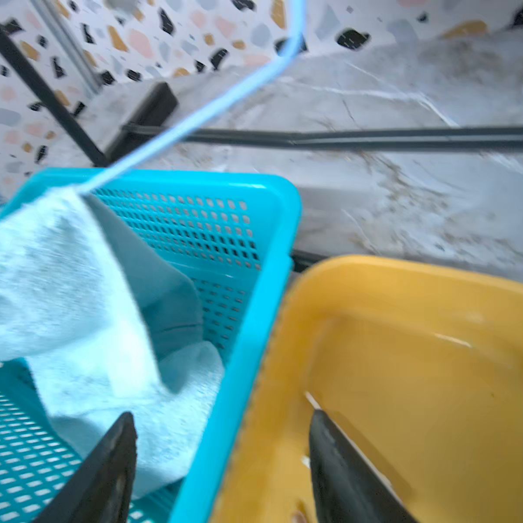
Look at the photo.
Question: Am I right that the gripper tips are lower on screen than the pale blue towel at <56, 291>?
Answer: yes

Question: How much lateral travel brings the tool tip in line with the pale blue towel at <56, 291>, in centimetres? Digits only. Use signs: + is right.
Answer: -10.1

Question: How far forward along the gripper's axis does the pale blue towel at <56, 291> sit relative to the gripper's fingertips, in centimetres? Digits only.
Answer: 8.6

